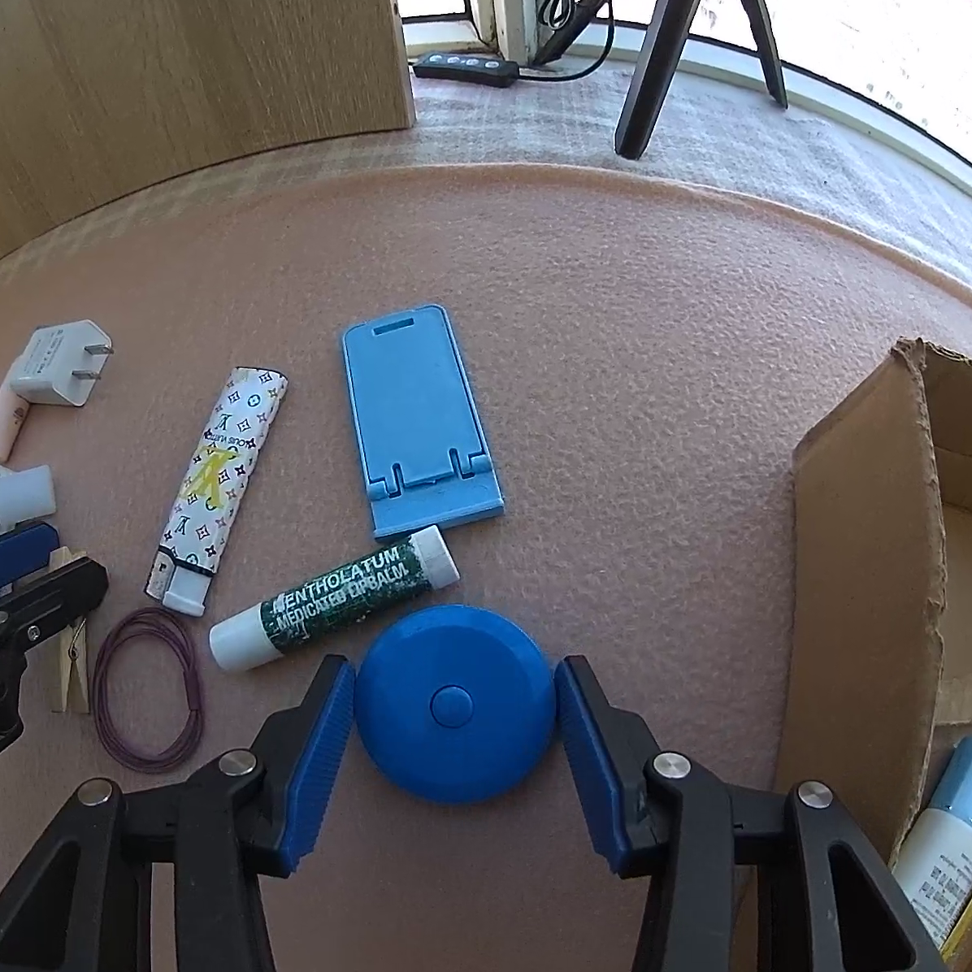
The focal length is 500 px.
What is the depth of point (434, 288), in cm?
16.1
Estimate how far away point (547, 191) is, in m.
0.17
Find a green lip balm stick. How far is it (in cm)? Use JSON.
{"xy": [411, 566], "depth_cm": 12.1}
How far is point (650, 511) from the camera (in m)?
0.13
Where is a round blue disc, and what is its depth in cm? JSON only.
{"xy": [452, 687], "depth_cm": 10.9}
